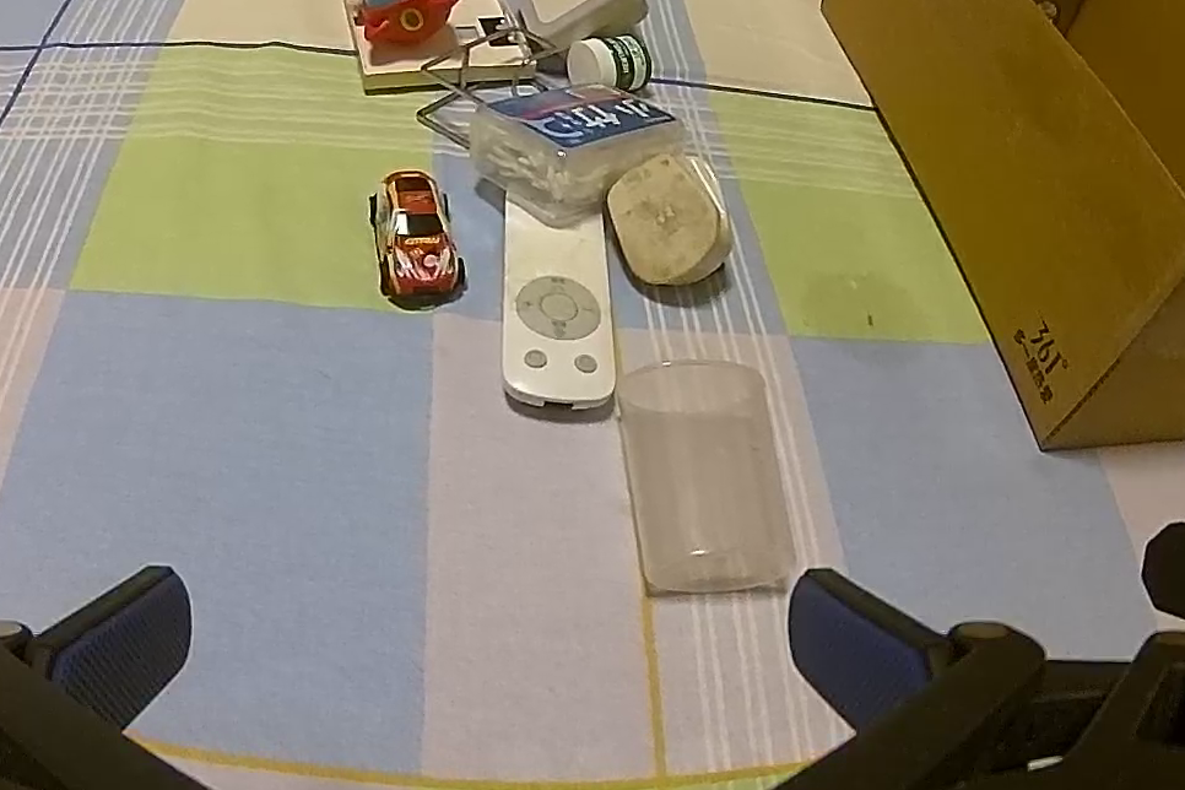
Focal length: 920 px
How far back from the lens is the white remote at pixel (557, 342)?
12.9 in
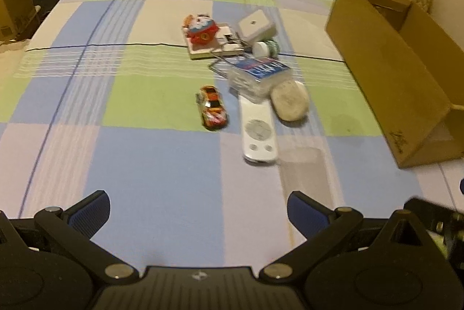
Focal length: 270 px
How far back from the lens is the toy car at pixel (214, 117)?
12.7 in
